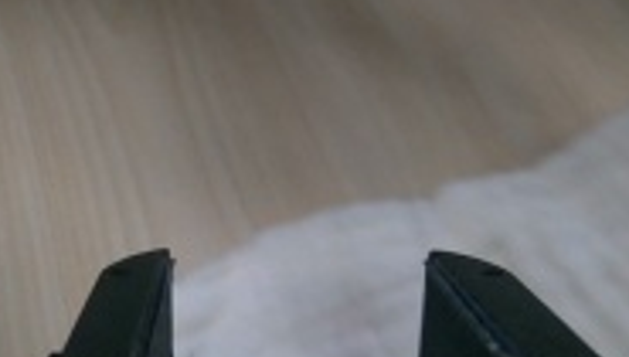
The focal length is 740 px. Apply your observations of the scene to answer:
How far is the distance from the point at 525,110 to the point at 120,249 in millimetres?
99

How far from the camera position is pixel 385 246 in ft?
0.53

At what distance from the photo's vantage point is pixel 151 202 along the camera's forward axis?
0.17m

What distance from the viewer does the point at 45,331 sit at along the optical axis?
156 millimetres

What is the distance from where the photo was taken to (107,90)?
0.20m

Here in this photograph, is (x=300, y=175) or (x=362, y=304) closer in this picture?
(x=362, y=304)

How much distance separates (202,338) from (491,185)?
72 mm

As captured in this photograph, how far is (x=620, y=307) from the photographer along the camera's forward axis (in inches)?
5.89

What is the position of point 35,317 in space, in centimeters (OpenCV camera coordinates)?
(-6.3, 3.1, 15.9)

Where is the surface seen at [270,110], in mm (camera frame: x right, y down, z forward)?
(-11, -17, 187)

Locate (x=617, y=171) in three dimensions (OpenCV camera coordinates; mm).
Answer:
(64, -1, 168)

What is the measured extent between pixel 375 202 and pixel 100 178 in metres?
0.07

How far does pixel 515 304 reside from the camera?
0.09 m

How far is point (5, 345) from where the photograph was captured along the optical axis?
15.5 centimetres

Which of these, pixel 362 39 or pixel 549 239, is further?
pixel 362 39

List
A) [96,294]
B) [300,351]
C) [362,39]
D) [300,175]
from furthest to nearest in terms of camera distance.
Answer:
[362,39] → [300,175] → [300,351] → [96,294]

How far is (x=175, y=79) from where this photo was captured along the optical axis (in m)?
0.20

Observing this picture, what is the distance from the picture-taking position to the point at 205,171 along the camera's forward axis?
0.18m

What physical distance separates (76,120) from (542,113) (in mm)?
115

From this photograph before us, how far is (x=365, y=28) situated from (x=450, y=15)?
0.071 feet

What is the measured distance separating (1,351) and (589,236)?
129 millimetres

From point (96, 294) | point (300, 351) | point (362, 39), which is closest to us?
point (96, 294)
